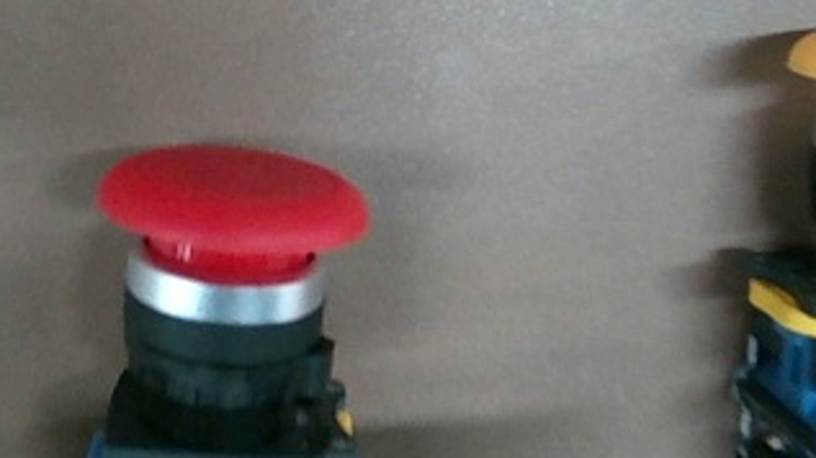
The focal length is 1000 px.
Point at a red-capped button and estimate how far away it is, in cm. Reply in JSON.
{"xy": [217, 212], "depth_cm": 13.2}
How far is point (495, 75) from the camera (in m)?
0.157
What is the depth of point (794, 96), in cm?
16.0
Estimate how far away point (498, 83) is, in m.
0.157
